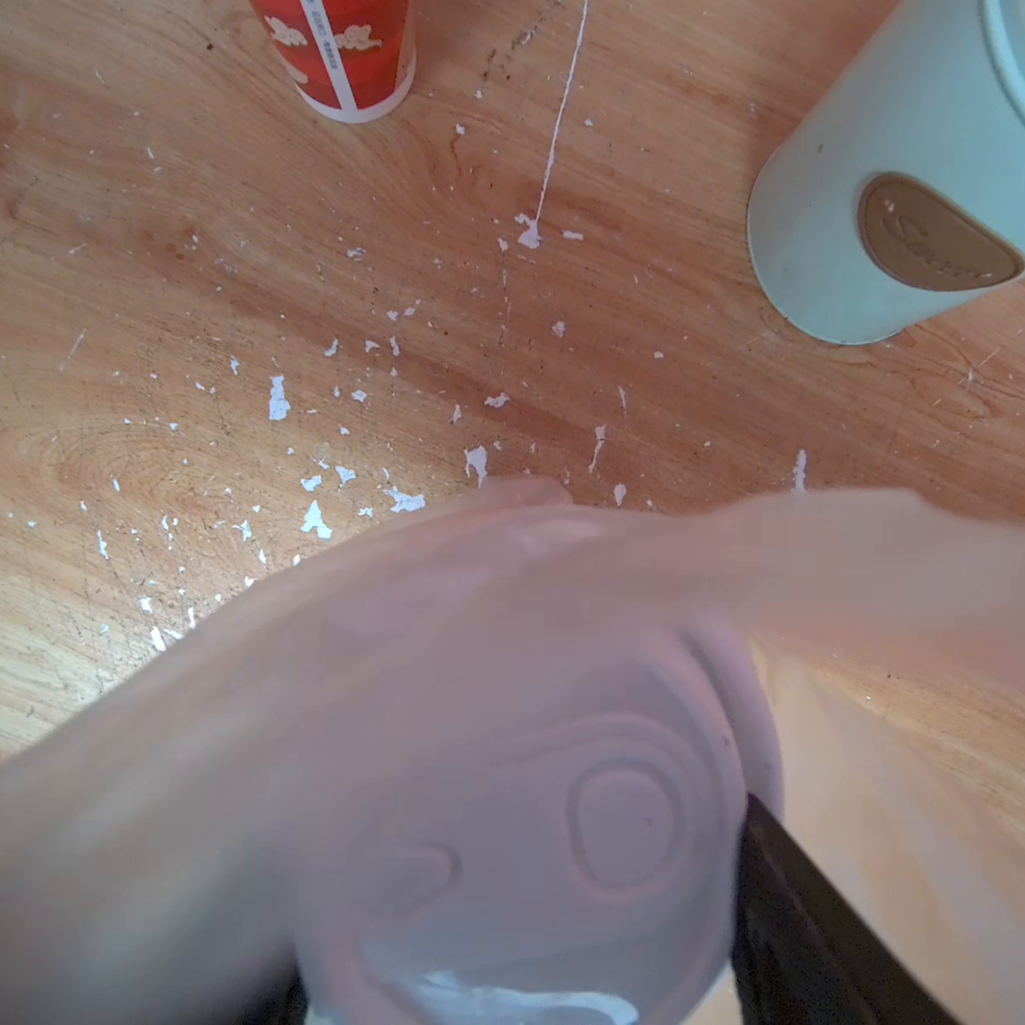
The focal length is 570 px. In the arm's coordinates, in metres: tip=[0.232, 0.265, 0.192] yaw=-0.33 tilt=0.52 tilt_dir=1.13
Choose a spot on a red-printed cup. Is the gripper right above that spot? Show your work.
Red-printed cup: pixel (348, 55)
Going straight down, the gripper lands at: (530, 827)
Gap right in the picture: about -0.068 m
Gap up in the picture: about 0.225 m
Picture right, in the arm's axes = (cos(yaw), sin(yaw)) = (cos(-0.33), sin(-0.33)) = (0.946, -0.324)
Picture up, in the arm's axes = (-sin(yaw), cos(yaw)) = (0.324, 0.946)
Move = gap right * picture right + gap up * picture up = -0.068 * (0.946, -0.324) + 0.225 * (0.324, 0.946) = (0.009, 0.235) m
Goal = tip + move = (0.232, 0.265) + (0.009, 0.235) = (0.241, 0.500) m
Distance to move = sqrt(0.009^2 + 0.235^2) = 0.235 m
Lined up (within 0.02 m)? 0.235 >= 0.02, so no
